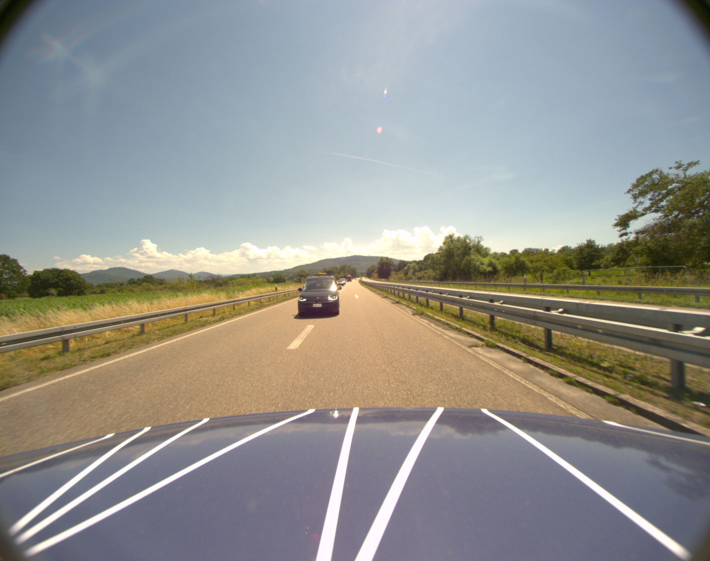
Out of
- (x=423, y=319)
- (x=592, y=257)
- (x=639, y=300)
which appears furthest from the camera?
(x=592, y=257)

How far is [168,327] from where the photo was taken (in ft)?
31.8

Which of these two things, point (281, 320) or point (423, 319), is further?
point (281, 320)

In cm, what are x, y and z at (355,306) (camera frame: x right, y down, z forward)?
(-7, 142, 1521)

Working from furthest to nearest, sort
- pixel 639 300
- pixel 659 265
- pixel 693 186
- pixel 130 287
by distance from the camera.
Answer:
pixel 130 287 > pixel 659 265 > pixel 693 186 > pixel 639 300

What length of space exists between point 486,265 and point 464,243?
34.3 feet

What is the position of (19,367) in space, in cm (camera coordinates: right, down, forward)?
(-683, 171, 506)

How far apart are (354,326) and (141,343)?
6.21m

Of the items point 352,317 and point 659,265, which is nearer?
point 352,317

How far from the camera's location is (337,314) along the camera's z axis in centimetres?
1098

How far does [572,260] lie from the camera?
64.5m

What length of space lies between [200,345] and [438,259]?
6048 centimetres

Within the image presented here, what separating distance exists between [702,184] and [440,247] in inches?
1545

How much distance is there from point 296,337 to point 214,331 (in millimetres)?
3559

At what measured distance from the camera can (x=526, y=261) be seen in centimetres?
4067

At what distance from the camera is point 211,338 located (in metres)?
7.74

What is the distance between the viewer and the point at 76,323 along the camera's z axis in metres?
7.58

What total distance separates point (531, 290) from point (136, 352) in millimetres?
25944

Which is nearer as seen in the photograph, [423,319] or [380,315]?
[423,319]

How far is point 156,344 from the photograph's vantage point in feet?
23.3

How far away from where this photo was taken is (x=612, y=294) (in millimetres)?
15016

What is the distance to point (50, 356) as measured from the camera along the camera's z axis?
6237mm

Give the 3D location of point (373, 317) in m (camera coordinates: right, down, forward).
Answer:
(0.75, 1.46, 10.75)
